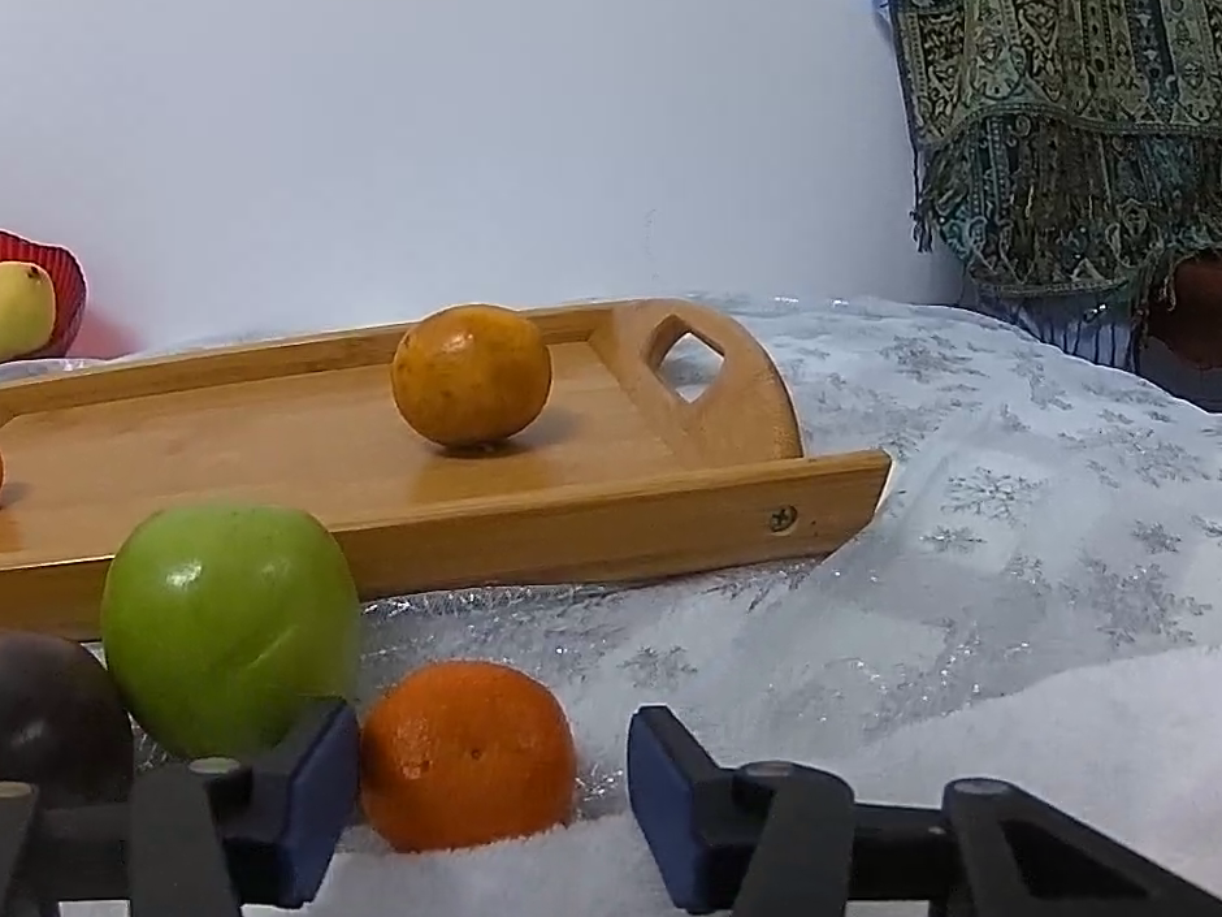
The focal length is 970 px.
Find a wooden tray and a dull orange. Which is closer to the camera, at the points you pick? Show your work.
Wooden tray: at (189, 427), depth: about 40.1 cm
Dull orange: at (471, 377), depth: about 30.6 cm
Compare the depths: 30.6 < 40.1
Closer to the camera: dull orange
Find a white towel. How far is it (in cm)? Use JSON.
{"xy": [1151, 700], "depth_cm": 14.8}
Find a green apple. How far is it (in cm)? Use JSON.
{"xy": [234, 628], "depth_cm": 18.3}
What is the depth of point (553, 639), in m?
0.23
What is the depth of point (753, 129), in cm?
76.0
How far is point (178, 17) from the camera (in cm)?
71.7
